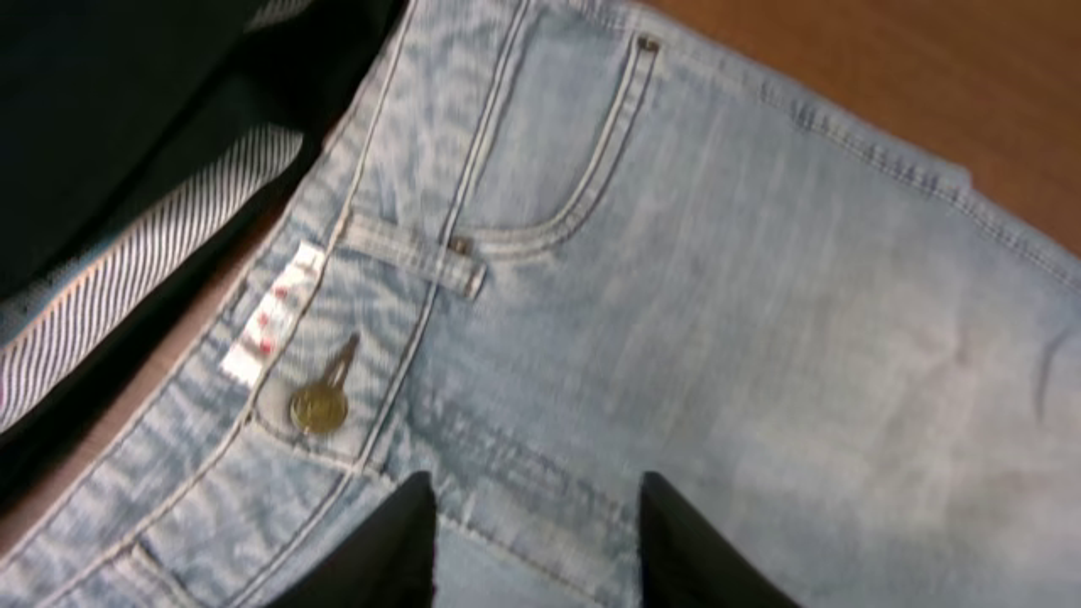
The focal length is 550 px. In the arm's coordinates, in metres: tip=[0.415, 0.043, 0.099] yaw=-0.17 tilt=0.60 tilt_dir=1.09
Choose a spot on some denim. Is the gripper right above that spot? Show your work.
Denim: pixel (662, 277)
Spot straight below the gripper: (476, 429)
Offset right in the picture ~ 0.076 m
Offset up in the picture ~ 0.060 m
Picture right, in the arm's axes = (cos(yaw), sin(yaw)) = (cos(-0.17), sin(-0.17)) = (0.986, -0.169)
Picture up, in the arm's axes = (-sin(yaw), cos(yaw)) = (0.169, 0.986)
Move = offset right * picture right + offset up * picture up = 0.076 * (0.986, -0.169) + 0.060 * (0.169, 0.986) = (0.085, 0.046) m
New position = tip + move = (0.415, 0.043) + (0.085, 0.046) = (0.500, 0.089) m
Distance to move = sqrt(0.085**2 + 0.046**2) = 0.097 m
Lined up (within 0.02 m)? 0.097 >= 0.02, so no
